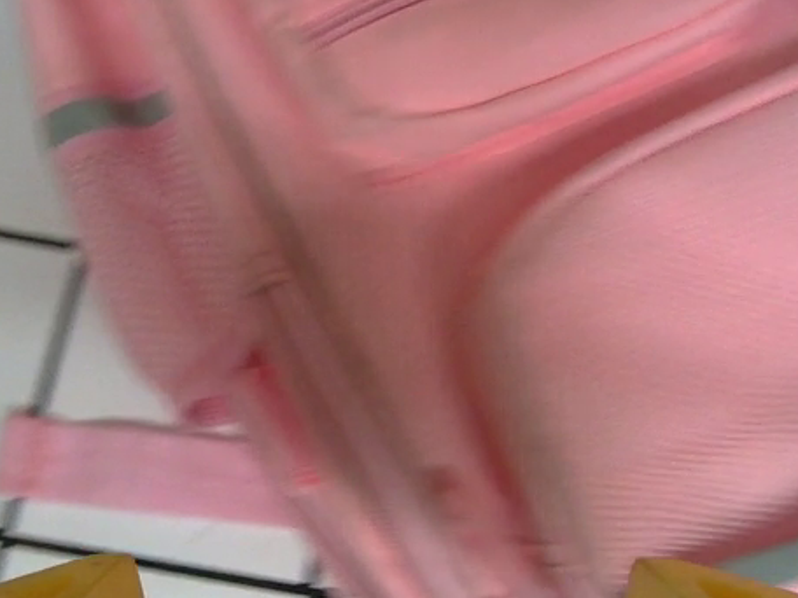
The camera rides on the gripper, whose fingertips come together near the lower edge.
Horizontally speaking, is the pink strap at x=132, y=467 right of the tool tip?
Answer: no
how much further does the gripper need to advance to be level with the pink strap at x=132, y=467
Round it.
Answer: 5 in from the fingertips.
